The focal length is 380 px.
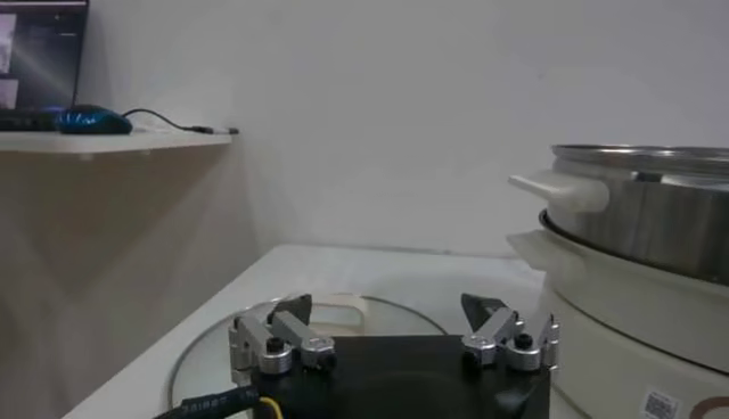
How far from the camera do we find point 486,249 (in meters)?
0.70

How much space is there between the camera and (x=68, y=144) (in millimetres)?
406

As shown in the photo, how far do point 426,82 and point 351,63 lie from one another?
13.6 cm

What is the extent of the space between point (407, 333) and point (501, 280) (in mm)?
235

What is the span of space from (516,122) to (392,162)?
225mm

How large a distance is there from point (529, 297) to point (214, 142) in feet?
1.86

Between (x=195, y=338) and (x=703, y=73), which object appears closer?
(x=195, y=338)

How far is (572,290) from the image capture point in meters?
0.30

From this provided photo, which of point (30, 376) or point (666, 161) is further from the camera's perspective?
point (30, 376)

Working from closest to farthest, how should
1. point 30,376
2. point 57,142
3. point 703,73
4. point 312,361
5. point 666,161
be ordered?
1. point 312,361
2. point 666,161
3. point 57,142
4. point 703,73
5. point 30,376

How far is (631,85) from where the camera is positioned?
1.979ft

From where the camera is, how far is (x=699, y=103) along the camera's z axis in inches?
23.46

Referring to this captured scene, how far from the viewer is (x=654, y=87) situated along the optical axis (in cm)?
59.9

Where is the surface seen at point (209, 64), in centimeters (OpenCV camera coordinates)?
(-29.6, -27.6, 69.0)

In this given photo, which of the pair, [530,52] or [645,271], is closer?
[645,271]

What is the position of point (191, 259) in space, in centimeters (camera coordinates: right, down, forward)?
(-36.9, 9.6, 77.9)

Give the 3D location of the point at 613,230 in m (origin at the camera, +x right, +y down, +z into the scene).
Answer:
(0.173, 0.012, 0.261)

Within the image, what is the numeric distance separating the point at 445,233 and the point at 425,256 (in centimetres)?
5.8

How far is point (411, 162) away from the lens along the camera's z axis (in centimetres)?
68.1

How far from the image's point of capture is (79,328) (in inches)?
33.81

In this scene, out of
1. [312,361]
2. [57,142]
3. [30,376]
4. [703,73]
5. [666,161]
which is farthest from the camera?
[30,376]

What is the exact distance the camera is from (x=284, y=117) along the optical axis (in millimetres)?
694

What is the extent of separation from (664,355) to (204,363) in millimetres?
382
